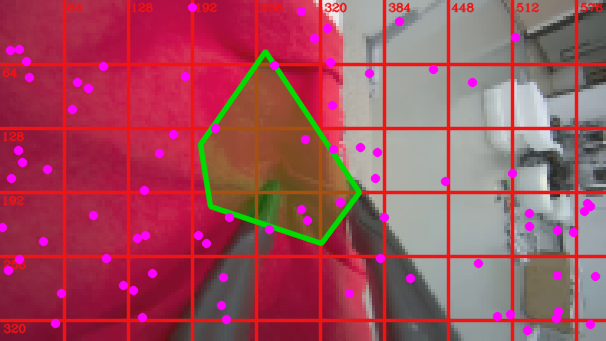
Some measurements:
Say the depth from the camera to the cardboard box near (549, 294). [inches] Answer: 59.1
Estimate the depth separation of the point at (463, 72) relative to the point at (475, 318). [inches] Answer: 11.7
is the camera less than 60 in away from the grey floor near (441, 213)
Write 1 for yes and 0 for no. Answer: 1
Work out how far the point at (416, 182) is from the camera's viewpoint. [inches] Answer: 39.5
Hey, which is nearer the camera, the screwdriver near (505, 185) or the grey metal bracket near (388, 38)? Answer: grey metal bracket
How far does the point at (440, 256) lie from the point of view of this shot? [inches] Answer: 40.3
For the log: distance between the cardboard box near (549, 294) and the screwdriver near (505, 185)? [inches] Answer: 31.7
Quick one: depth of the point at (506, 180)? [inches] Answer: 62.1
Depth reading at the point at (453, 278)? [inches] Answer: 41.8
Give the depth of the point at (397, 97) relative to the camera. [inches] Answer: 39.8
